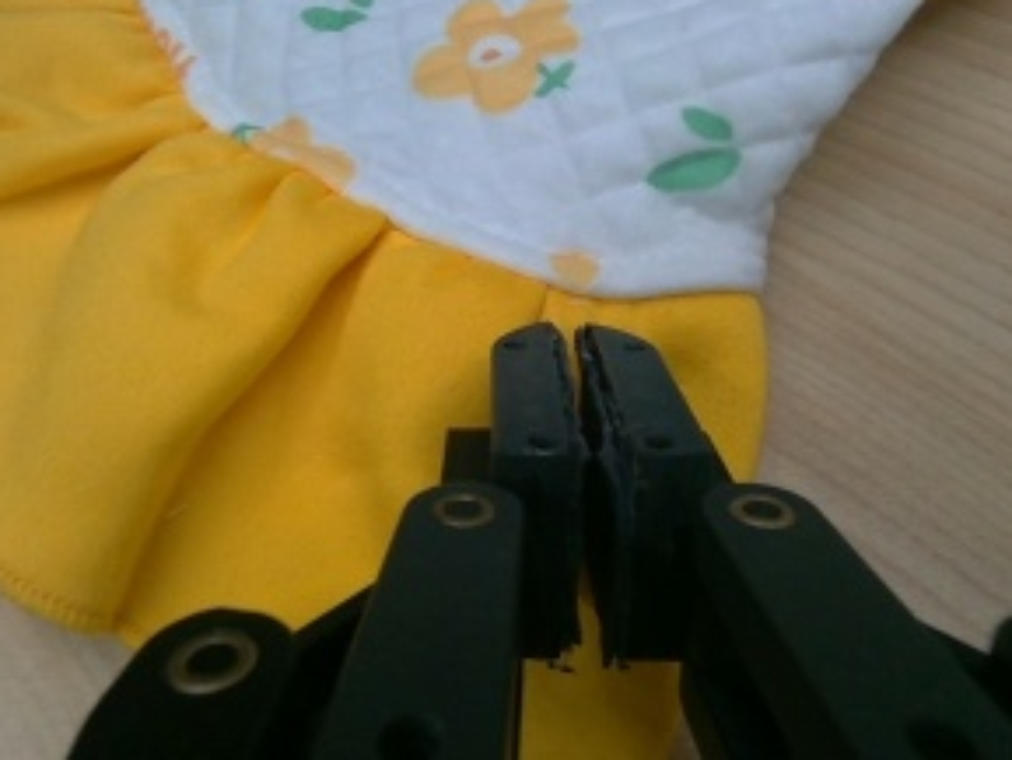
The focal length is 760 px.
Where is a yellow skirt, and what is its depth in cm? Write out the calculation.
Location: (180, 348)
Edges: (42, 615), (298, 168)
Span in pixels = √((298 - 42)² + (615 - 168)²) = 515 px
True span ≈ 7.1 cm
Depth = focal length · true span / span in pixels = 760 · 7.1 / 515 = 10.5 cm
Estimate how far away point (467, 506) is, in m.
0.07
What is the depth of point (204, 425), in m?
0.10
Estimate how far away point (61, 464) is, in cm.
9.3
